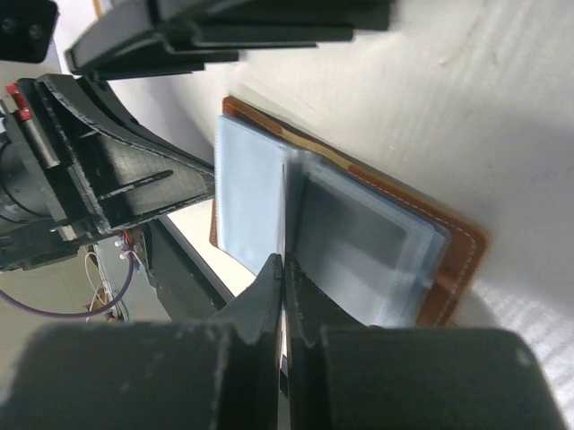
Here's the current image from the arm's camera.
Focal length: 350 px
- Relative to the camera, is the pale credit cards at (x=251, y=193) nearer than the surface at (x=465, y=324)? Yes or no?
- no
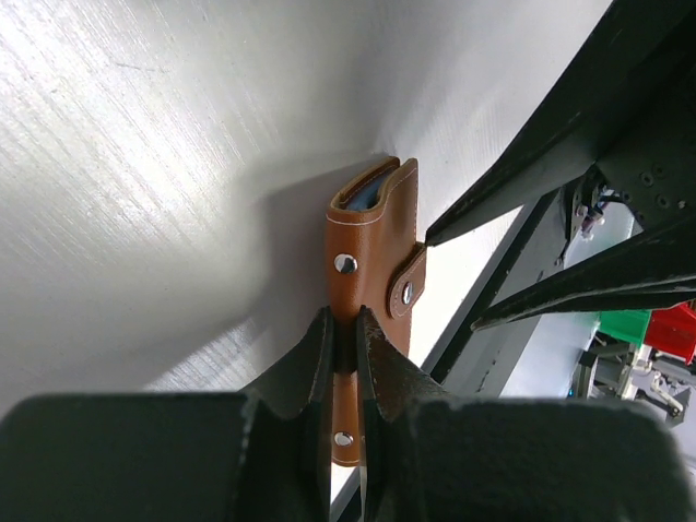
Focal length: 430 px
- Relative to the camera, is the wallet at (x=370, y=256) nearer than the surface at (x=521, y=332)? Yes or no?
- yes
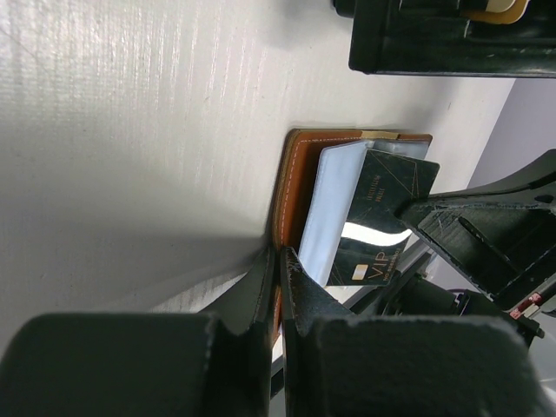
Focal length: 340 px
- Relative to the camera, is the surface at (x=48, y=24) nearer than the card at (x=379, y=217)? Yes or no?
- yes
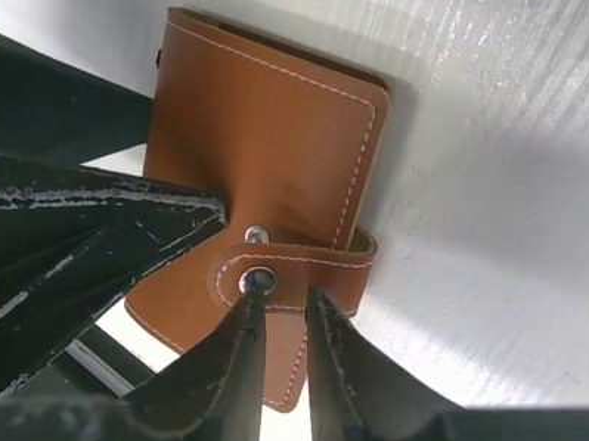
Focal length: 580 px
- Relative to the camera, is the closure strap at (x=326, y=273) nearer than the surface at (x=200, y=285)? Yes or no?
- yes
